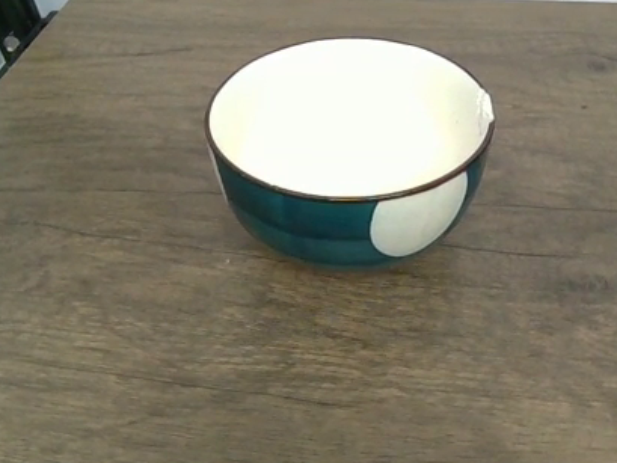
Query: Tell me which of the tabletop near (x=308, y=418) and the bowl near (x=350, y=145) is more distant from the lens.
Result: It's the bowl.
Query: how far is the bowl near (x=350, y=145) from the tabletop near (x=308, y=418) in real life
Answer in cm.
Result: It's about 13.4 cm.
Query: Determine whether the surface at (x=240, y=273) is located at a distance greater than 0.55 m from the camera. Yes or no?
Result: no
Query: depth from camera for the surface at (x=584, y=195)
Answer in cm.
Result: The depth is 28.9 cm.
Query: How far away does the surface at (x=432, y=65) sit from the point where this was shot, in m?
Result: 0.264 m from the camera.
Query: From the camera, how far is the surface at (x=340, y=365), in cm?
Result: It's about 22.7 cm away.
